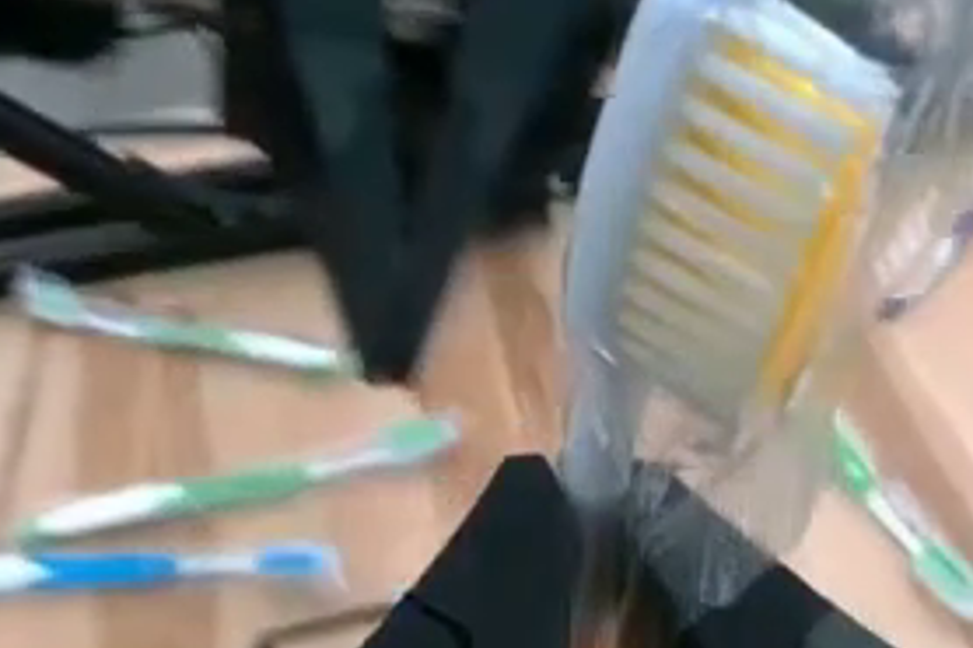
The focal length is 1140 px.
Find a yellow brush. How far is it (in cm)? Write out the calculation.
Position in the image: (743, 117)
Opposite edges: (580, 197), (844, 269)
Span in the image = √((844 − 580)² + (269 − 197)²) = 274 px
True span ≈ 2.0 cm
Distance = focal length × true span ÷ span in the image = 1140 × 2.0 ÷ 274 = 8.3 cm
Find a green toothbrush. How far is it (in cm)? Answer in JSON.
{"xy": [946, 572], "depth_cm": 41.4}
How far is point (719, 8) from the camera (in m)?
0.08
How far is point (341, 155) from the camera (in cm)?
19.0
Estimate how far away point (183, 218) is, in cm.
59.3
